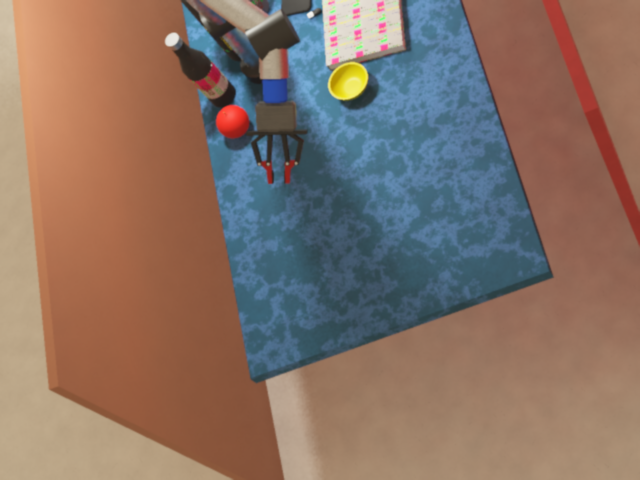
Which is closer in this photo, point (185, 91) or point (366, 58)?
point (366, 58)

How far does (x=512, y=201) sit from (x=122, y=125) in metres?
1.052

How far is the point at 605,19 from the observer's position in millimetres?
3162

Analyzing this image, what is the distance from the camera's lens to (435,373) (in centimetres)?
295.8

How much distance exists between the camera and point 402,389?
297.5 cm

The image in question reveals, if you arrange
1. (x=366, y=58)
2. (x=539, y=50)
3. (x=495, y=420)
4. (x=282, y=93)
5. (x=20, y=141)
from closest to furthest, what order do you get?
(x=282, y=93)
(x=366, y=58)
(x=495, y=420)
(x=539, y=50)
(x=20, y=141)

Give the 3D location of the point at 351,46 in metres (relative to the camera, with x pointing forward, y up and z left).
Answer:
(2.483, 0.402, -0.065)

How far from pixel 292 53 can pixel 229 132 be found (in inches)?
9.11

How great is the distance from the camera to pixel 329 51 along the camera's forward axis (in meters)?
2.500

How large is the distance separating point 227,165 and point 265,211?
0.154 m

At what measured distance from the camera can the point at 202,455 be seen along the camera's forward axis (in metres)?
2.593

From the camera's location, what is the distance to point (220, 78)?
2.519m

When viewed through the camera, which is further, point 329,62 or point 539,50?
point 539,50

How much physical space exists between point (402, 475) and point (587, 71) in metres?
1.150

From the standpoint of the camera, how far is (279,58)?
1.995 meters

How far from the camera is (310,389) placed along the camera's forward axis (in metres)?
3.074

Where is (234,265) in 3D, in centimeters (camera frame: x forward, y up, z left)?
(240.9, -5.1, 17.2)

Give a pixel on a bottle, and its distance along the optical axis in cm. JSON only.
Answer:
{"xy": [202, 72], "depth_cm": 246.6}
